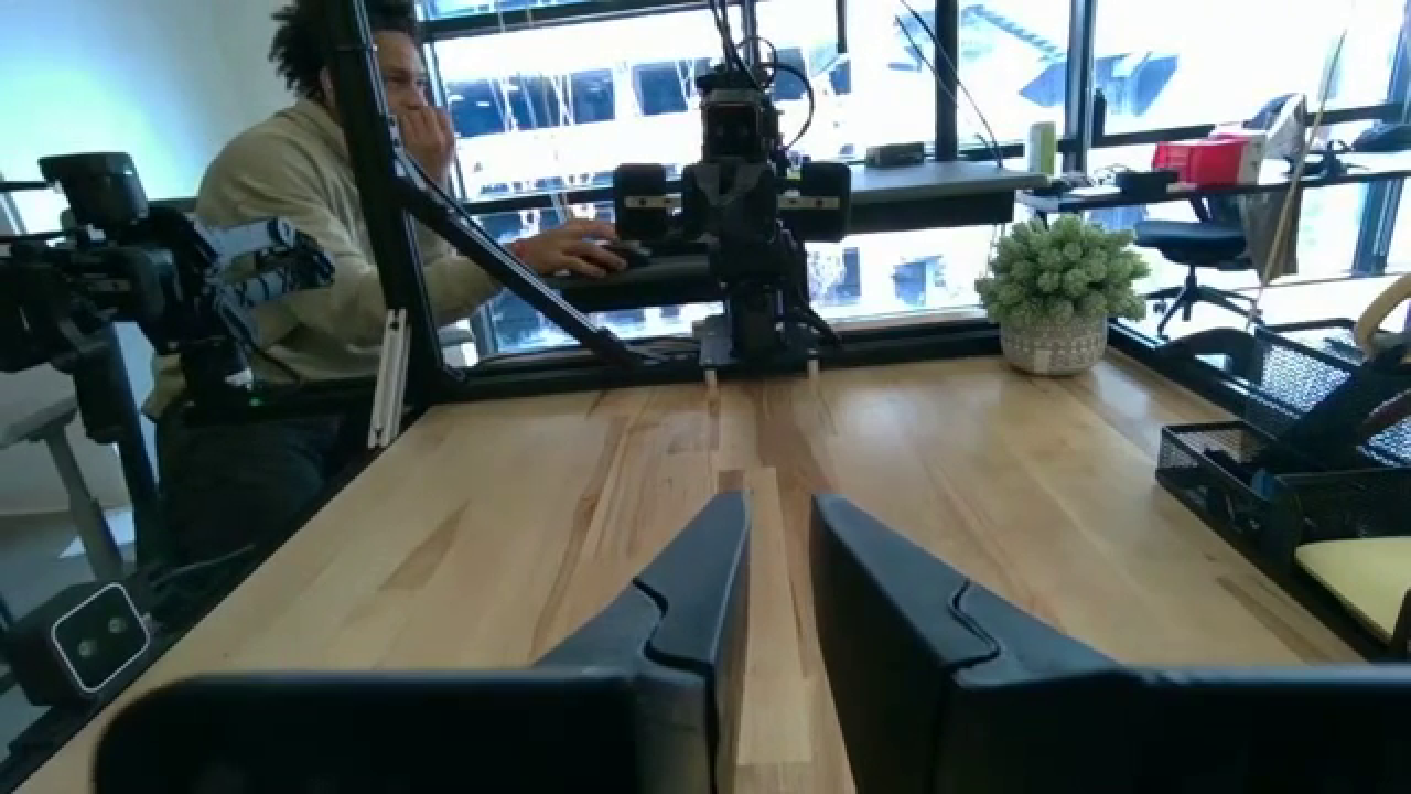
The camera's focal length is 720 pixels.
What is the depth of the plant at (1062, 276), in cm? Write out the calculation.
Physical span ≈ 9.4 cm
Edges: (1060, 219), (1064, 320)
Span in the image = √((1064 - 1060)² + (320 - 219)²) = 101 px
Distance from the camera = focal length · physical span / span in the image = 720 · 9.4 / 101 = 67.0 cm
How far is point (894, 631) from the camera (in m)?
0.070
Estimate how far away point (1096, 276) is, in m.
0.610
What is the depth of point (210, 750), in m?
0.035
